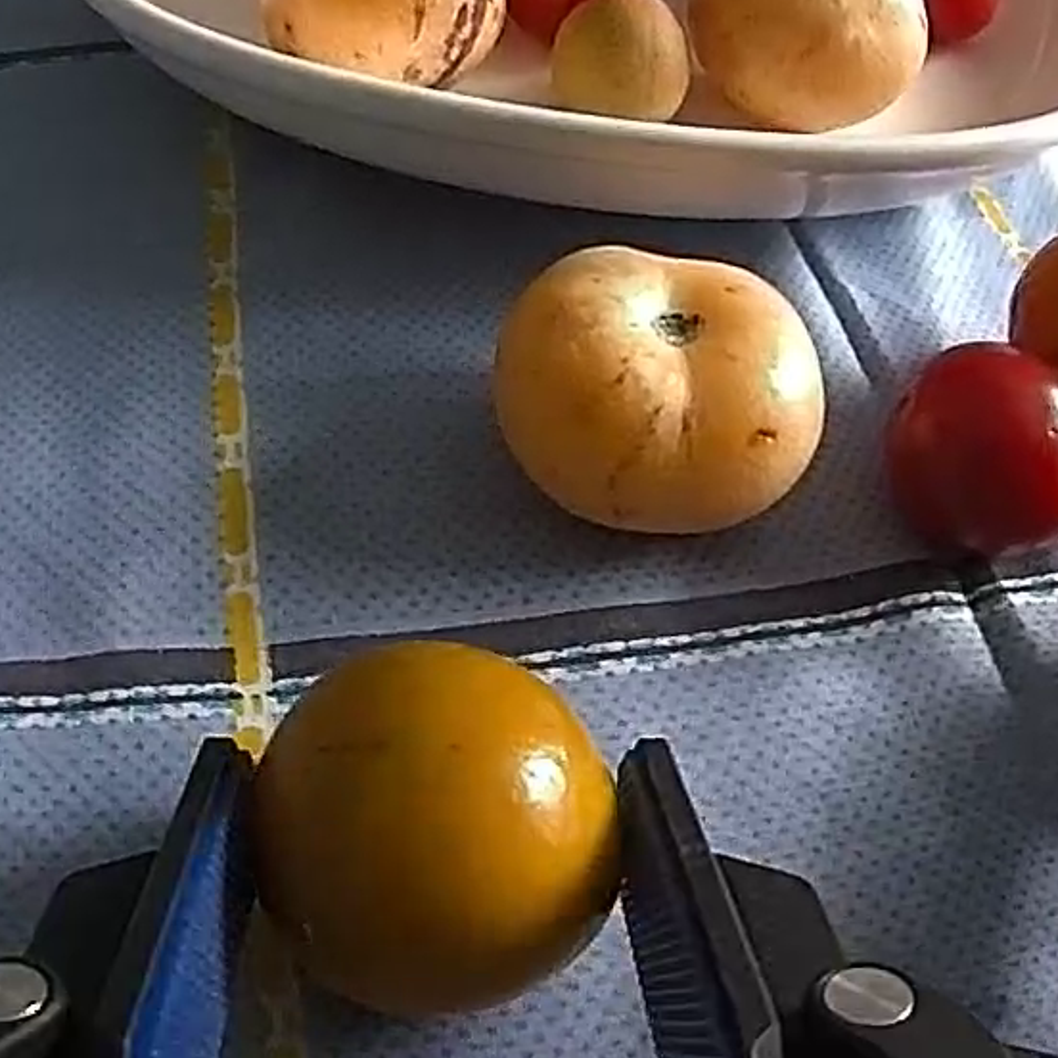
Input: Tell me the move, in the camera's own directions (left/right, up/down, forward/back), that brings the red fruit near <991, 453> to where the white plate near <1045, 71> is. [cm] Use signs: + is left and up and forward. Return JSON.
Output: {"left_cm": -6.2, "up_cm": 8.8, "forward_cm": 8.2}
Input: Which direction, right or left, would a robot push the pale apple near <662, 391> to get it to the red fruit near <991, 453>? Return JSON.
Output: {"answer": "right"}
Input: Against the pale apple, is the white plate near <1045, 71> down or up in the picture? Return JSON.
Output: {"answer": "up"}
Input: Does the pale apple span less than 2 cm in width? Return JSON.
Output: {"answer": false}
